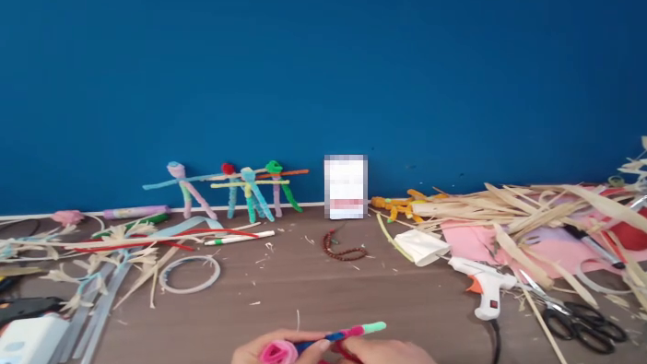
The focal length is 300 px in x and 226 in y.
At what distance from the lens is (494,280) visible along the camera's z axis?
397 millimetres

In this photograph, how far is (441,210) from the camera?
1.847 ft

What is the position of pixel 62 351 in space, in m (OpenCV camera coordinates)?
(-0.328, 0.280, 0.335)

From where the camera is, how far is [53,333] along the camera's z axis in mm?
345

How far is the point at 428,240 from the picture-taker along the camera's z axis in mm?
476

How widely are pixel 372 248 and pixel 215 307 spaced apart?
0.273m

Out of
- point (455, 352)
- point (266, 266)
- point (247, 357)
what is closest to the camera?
point (247, 357)

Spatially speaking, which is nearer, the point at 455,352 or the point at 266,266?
the point at 455,352

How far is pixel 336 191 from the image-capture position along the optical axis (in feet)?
1.749

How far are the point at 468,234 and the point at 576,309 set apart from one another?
0.694 ft

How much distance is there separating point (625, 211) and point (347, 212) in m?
0.472

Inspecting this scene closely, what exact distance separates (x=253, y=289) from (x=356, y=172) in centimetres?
30.8

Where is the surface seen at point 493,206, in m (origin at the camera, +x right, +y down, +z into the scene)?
(0.333, 0.063, 0.570)

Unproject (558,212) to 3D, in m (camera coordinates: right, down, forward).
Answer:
(0.437, 0.073, 0.531)

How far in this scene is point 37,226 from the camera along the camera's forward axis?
1.824ft

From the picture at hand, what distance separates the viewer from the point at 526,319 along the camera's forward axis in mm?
359

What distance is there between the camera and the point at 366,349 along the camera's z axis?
8.95 inches

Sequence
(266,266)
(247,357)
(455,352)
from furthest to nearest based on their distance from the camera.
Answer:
(266,266), (455,352), (247,357)

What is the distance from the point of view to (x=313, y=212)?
0.589m

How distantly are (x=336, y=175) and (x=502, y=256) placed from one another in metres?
0.336

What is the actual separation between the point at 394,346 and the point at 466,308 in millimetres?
210
